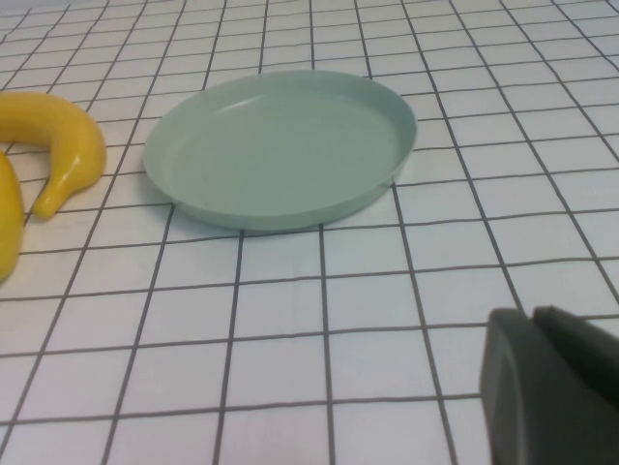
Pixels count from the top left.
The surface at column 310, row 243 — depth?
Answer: 33.9 cm
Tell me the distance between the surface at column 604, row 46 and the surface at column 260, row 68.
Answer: 31.4 cm
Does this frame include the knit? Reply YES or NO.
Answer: NO
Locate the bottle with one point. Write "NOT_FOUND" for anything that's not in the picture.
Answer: NOT_FOUND
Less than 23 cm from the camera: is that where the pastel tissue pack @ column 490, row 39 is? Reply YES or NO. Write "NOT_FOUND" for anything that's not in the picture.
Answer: NOT_FOUND
